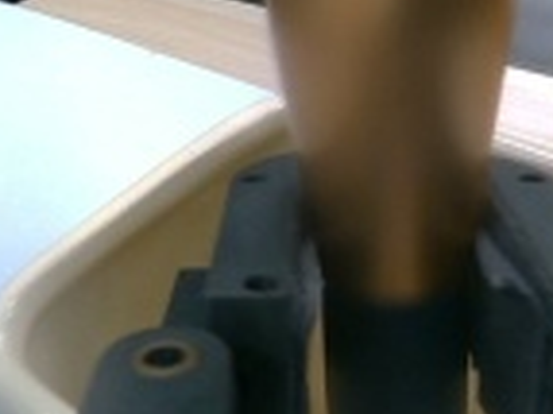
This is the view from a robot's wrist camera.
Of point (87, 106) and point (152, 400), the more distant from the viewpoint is point (87, 106).
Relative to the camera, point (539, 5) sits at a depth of 1453 mm.
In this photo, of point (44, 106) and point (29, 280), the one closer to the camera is point (29, 280).
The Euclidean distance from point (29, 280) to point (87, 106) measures 277 mm.
